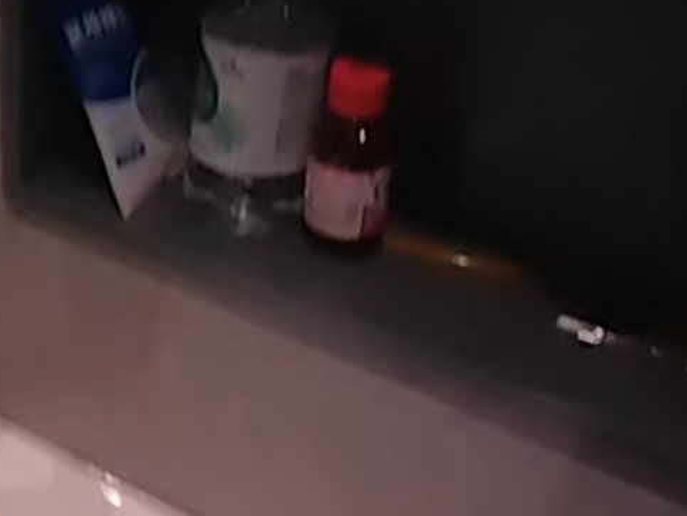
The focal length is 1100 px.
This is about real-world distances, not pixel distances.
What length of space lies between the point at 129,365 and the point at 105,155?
14.9cm

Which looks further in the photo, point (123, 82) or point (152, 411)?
point (152, 411)

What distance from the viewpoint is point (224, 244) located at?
0.653m

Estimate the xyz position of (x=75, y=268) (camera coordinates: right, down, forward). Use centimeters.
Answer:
(-16.5, 0.6, 67.1)

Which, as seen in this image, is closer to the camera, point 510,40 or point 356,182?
point 356,182

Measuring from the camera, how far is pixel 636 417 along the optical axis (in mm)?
587

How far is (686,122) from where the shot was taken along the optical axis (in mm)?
612

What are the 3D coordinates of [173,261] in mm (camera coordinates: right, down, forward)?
(-100, 2, 652)

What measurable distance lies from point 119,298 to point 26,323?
74 millimetres

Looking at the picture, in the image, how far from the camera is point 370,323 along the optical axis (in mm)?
636

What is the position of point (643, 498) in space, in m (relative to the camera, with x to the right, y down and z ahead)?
(0.146, 0.121, 0.584)

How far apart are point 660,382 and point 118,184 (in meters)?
0.306

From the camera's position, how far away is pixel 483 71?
0.727m

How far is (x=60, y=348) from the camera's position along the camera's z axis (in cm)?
69.9

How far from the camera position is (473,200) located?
756 mm

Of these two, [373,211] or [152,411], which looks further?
[152,411]

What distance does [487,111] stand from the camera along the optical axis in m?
0.737

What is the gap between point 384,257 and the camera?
2.087 feet

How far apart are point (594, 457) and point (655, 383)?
4.9cm

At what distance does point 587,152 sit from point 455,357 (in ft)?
0.493

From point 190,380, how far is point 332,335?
0.334 ft
